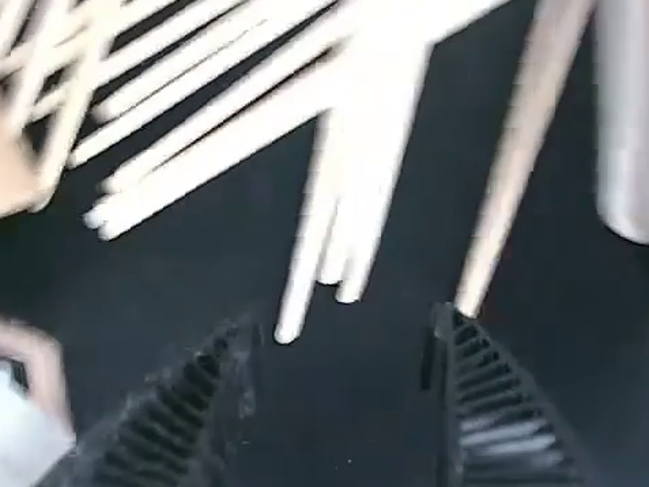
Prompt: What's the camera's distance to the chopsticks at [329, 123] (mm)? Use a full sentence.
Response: The range from the camera to the chopsticks at [329, 123] is 221mm.

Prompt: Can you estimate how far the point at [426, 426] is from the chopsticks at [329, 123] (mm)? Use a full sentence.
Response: A straight line from the chopsticks at [329, 123] to the point at [426, 426] would be 131mm long.

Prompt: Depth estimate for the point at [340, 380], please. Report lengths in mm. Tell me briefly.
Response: The scene depth at the point at [340, 380] is 240mm.

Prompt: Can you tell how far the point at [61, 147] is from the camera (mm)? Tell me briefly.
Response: The point at [61, 147] lies at roughly 195mm from the camera.

